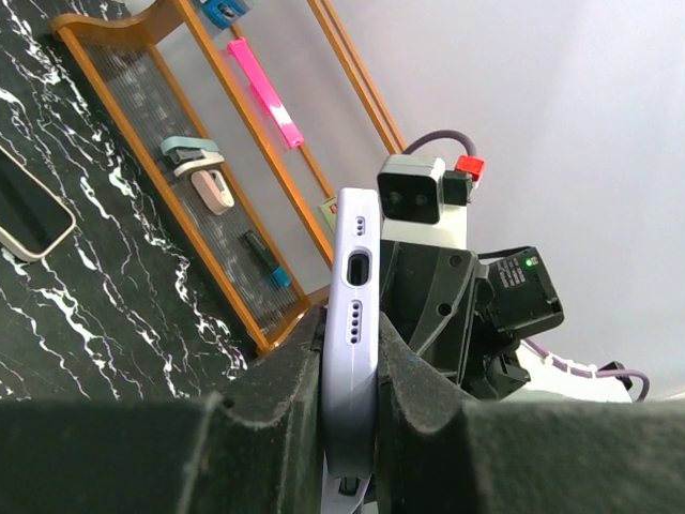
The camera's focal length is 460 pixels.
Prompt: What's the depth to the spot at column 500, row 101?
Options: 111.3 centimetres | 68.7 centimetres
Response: 68.7 centimetres

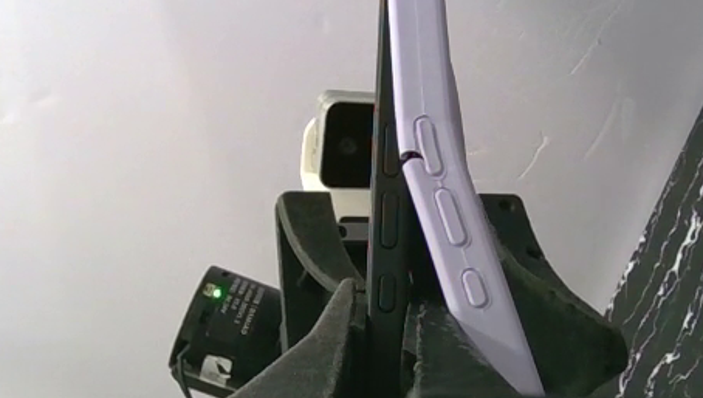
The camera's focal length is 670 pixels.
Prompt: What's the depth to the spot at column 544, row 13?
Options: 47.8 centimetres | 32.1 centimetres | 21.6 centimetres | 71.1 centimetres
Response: 71.1 centimetres

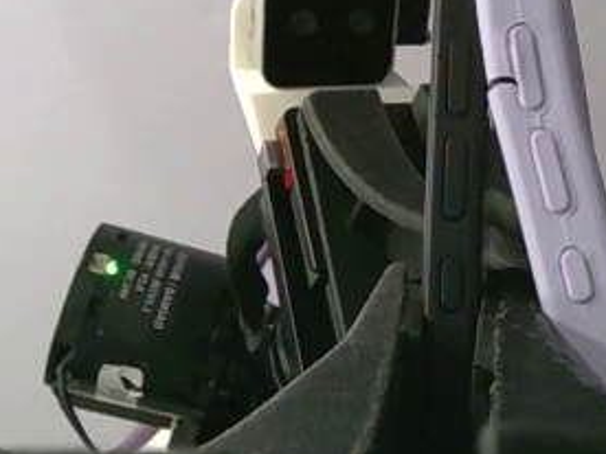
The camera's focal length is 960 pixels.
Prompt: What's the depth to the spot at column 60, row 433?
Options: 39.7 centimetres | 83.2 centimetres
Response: 83.2 centimetres

